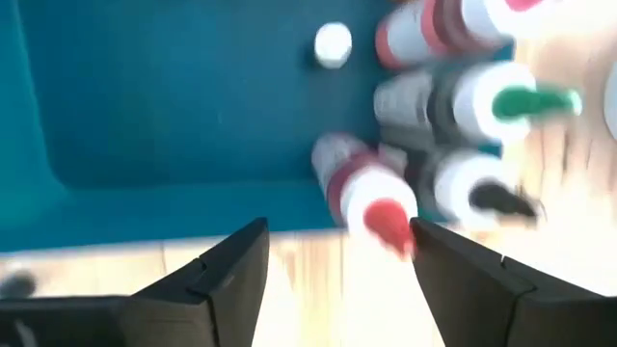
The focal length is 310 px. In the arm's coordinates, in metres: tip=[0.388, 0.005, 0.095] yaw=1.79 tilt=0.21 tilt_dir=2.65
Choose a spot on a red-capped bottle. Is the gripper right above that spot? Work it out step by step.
Red-capped bottle: pixel (371, 201)
Where the gripper would land: (322, 200)
Error right in the picture ≈ 0.015 m
Error up in the picture ≈ 0.006 m
Picture right, in the arm's axes = (cos(yaw), sin(yaw)) = (cos(1.79), sin(1.79)) = (-0.217, 0.976)
Picture up, in the arm's axes = (-sin(yaw), cos(yaw)) = (-0.976, -0.217)
Move = error right * picture right + error up * picture up = 0.015 * (-0.217, 0.976) + 0.006 * (-0.976, -0.217) = (-0.009, 0.013) m
Target = tip + move = (0.388, 0.005) + (-0.009, 0.013) = (0.379, 0.018) m
Length of the move = sqrt((-0.009)^2 + 0.013^2) = 0.016 m
Lined up (within 0.02 m)? 0.016 < 0.02, so yes
